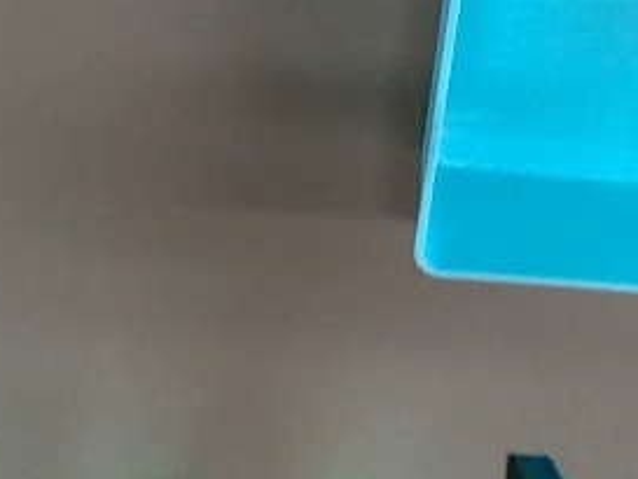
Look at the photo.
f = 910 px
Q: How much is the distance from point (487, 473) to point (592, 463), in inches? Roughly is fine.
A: 3 inches.
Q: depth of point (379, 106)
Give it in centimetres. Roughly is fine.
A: 50 centimetres.
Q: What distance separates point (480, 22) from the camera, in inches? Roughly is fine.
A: 19 inches.
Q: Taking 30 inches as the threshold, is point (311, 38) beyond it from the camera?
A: No.
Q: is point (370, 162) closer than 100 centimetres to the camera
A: Yes.
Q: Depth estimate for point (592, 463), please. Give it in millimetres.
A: 636 millimetres.
